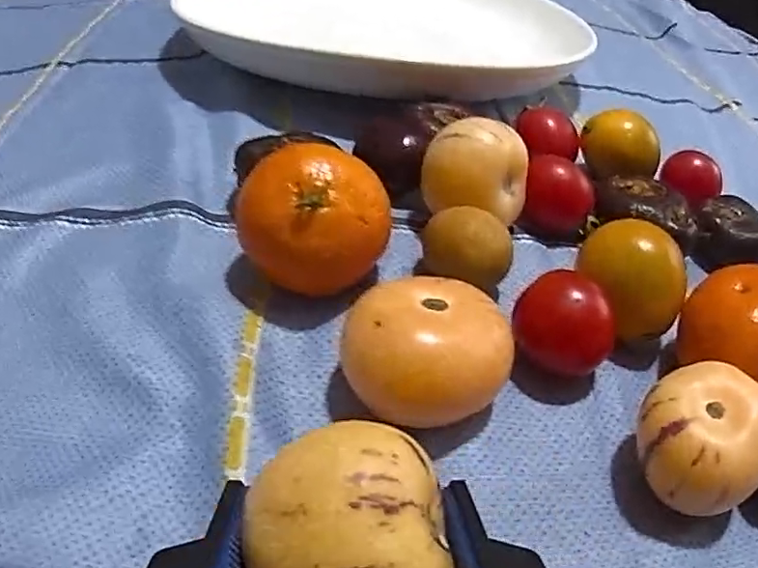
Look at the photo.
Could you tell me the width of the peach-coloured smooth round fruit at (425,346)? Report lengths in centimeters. 4.3 centimeters.
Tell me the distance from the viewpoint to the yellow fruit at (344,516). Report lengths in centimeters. 9.2 centimeters.
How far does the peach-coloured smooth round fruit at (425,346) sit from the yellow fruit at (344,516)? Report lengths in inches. 2.2 inches.
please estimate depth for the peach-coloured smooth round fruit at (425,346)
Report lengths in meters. 0.137 meters.
